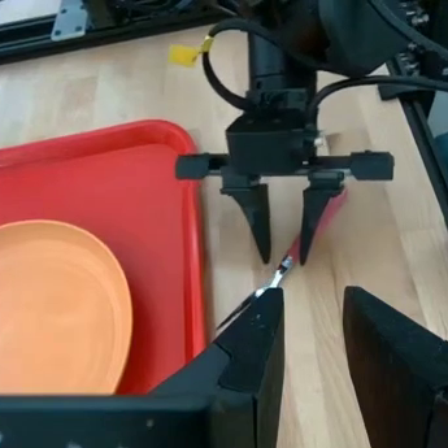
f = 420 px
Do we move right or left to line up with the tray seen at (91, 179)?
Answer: The tray seen at (91, 179)? left.
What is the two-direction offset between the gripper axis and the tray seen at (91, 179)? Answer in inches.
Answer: You'd move 9 in left and 2 in down.
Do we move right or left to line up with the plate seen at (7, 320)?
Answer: The plate seen at (7, 320)? left.
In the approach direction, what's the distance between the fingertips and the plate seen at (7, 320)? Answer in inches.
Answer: Roughly 10 in.
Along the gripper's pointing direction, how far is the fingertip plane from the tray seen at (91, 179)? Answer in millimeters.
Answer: 373 mm along the approach axis.
